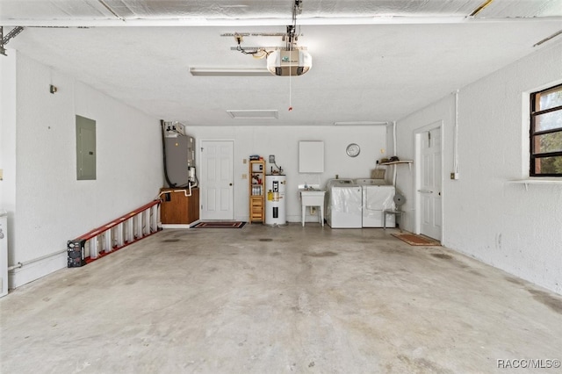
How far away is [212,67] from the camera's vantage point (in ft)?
10.8

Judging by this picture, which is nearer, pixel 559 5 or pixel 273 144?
pixel 559 5

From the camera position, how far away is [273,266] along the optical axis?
351cm

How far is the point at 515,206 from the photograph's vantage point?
3.10 m

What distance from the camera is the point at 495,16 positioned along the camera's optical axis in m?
1.90

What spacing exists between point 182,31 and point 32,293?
306 cm

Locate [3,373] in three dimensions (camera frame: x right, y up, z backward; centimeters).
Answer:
(-169, -113, -158)

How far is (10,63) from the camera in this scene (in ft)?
9.28

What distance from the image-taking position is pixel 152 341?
1.88 metres

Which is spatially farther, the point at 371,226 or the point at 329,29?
the point at 371,226

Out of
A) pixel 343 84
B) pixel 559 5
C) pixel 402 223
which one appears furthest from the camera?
pixel 402 223

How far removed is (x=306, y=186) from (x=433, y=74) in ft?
13.4

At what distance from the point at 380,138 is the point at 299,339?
6231 millimetres

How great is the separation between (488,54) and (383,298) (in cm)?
290

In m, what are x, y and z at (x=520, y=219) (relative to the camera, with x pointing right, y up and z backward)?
(2.79, -0.37, -3.04)

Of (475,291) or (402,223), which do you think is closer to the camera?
(475,291)

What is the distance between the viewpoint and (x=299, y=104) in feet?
16.1

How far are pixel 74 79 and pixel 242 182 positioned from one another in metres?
4.15

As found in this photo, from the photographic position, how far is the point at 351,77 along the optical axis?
3562 millimetres

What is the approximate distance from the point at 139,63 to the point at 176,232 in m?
3.72

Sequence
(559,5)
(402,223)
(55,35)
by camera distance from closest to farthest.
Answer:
(559,5), (55,35), (402,223)

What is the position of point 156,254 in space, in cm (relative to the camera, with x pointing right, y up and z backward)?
(-197, -107, -413)

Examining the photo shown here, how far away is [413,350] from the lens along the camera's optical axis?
177 centimetres
